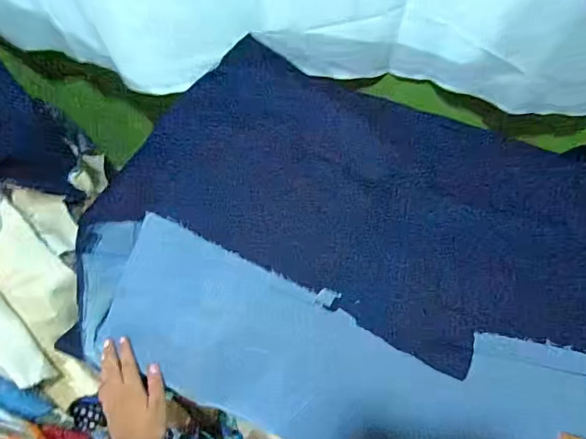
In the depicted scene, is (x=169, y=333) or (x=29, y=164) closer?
(x=169, y=333)

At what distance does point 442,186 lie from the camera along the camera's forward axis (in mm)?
644

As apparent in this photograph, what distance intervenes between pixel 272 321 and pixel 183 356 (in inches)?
5.05

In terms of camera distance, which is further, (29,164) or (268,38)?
(29,164)

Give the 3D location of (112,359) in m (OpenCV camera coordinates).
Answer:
(-0.235, 0.186, 0.546)

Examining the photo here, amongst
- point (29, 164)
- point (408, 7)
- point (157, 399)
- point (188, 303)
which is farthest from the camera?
point (29, 164)

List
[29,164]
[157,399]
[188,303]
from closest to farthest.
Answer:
[157,399] → [188,303] → [29,164]

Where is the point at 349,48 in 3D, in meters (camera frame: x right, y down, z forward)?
(0.092, -0.271, 0.750)

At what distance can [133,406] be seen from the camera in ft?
1.691

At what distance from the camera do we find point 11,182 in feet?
2.487

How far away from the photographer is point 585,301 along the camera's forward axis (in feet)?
1.838

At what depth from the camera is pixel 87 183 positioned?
0.915 meters

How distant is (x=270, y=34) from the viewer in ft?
2.368

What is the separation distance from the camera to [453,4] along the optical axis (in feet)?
2.177

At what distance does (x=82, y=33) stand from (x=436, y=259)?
67.5 cm

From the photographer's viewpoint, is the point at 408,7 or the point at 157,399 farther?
the point at 408,7

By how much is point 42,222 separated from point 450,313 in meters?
0.660

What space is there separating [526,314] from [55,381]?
73.3 cm

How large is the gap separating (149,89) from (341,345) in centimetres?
57.5

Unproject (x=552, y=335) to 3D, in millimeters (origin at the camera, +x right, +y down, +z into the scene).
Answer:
(339, 155, 558)

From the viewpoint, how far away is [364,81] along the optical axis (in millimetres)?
822

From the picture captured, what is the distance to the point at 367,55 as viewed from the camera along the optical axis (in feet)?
2.510

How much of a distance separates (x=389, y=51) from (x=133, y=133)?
2.370 ft
